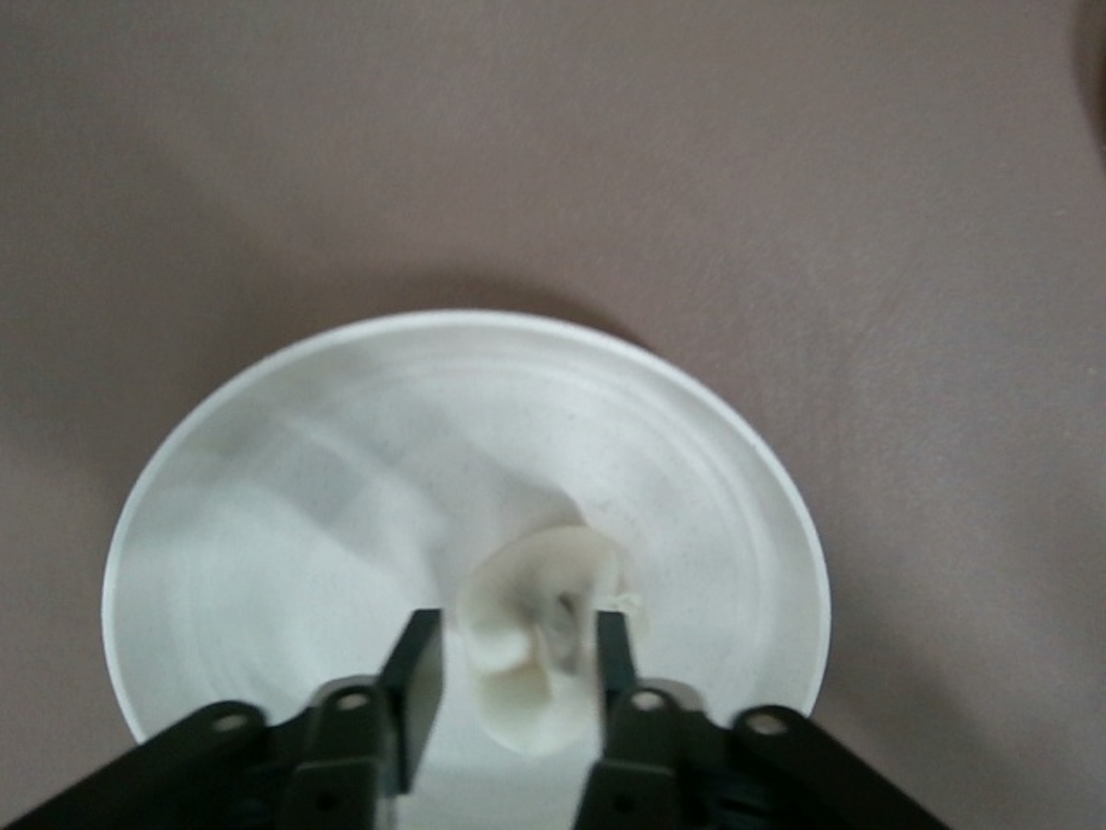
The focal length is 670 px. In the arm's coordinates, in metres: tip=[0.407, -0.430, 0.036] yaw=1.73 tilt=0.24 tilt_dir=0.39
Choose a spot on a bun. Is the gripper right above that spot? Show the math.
Bun: at (540, 597)
Spot straight below the gripper: (516, 653)
Error right in the image ≈ 0.007 m
Error up in the image ≈ 0.012 m
Image right, in the arm's axes = (cos(yaw), sin(yaw)) = (cos(1.73), sin(1.73)) = (-0.159, 0.987)
Image up, in the arm's axes = (-sin(yaw), cos(yaw)) = (-0.987, -0.159)
Move = error right * image right + error up * image up = 0.007 * (-0.159, 0.987) + 0.012 * (-0.987, -0.159) = (-0.013, 0.005) m
New position = tip + move = (0.407, -0.430) + (-0.013, 0.005) = (0.394, -0.425) m
Length of the move = sqrt((-0.013)^2 + 0.005^2) = 0.014 m
Lined up (within 0.02 m)? 0.014 < 0.02, so yes
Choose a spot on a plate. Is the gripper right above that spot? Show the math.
Plate: at (296, 519)
Spot straight below the gripper: (516, 653)
Error right in the image ≈ -0.060 m
Error up in the image ≈ 0.028 m
Image right, in the arm's axes = (cos(yaw), sin(yaw)) = (cos(1.73), sin(1.73)) = (-0.159, 0.987)
Image up, in the arm's axes = (-sin(yaw), cos(yaw)) = (-0.987, -0.159)
Move = error right * image right + error up * image up = -0.060 * (-0.159, 0.987) + 0.028 * (-0.987, -0.159) = (-0.018, -0.064) m
New position = tip + move = (0.407, -0.430) + (-0.018, -0.064) = (0.389, -0.494) m
Length of the move = sqrt((-0.018)^2 + (-0.064)^2) = 0.066 m
Lined up (within 0.02 m)? 0.066 >= 0.02, so no
